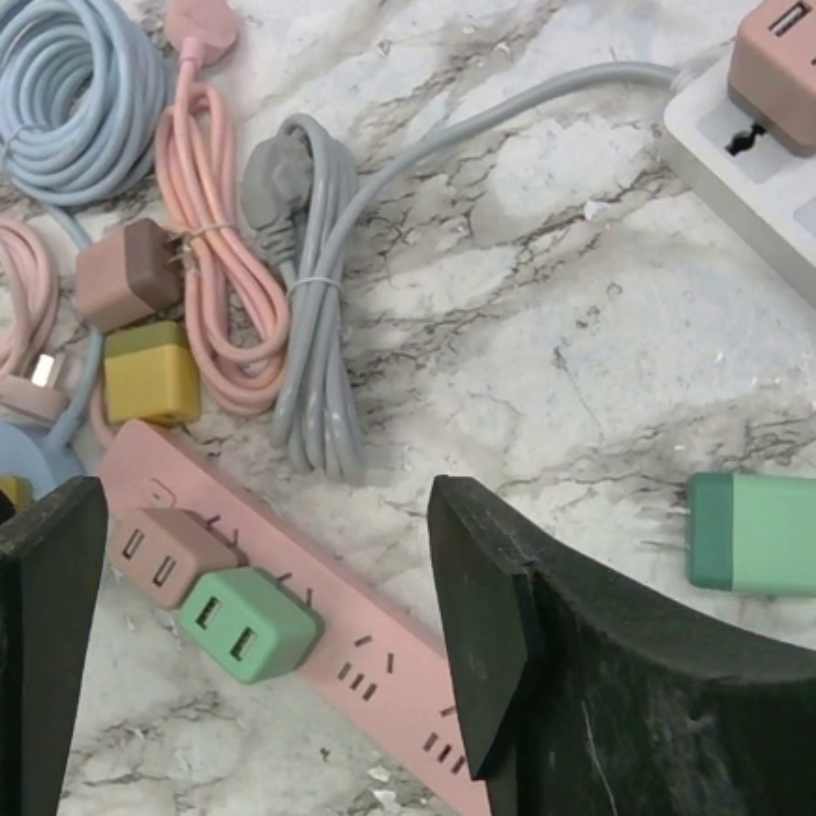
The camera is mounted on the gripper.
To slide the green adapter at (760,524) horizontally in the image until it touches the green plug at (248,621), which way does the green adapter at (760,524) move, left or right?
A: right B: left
B: left
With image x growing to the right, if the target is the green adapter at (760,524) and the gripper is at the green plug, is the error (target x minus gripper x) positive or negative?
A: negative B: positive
B: positive
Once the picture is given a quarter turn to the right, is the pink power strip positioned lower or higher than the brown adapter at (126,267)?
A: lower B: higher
A: lower
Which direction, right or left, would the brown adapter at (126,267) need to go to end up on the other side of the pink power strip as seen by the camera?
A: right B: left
A: right
